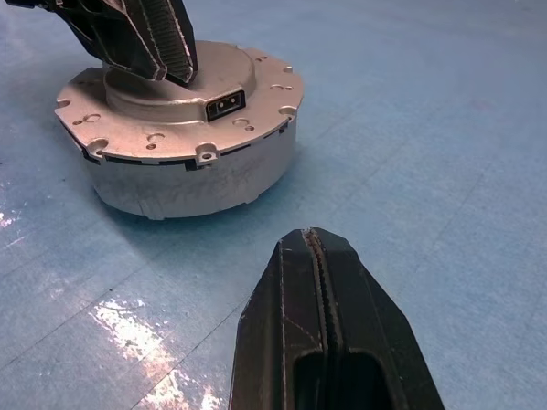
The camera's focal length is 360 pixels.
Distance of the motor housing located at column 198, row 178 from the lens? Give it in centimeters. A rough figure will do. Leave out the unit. 12
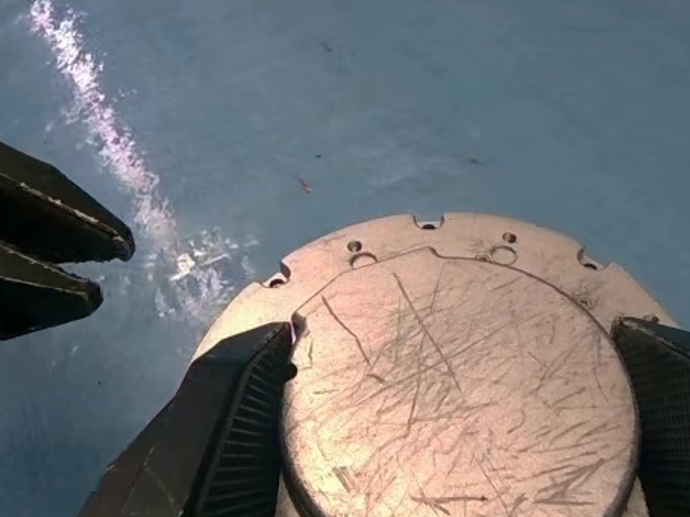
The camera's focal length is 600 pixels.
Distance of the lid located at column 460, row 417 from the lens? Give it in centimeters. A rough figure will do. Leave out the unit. 9
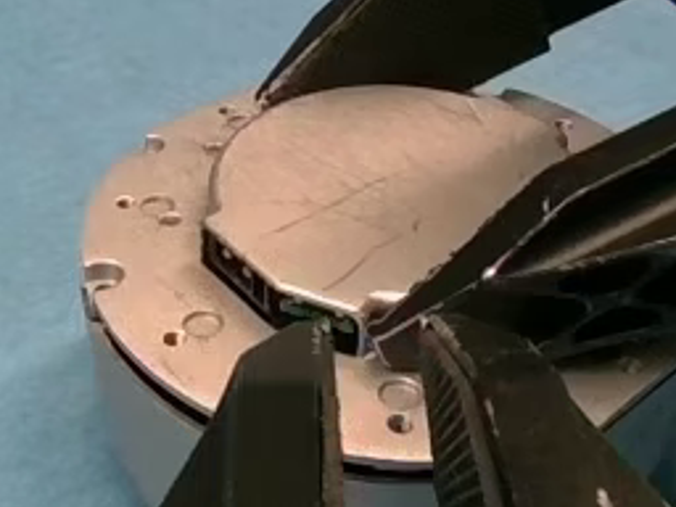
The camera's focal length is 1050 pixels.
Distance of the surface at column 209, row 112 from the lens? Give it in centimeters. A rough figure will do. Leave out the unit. 18
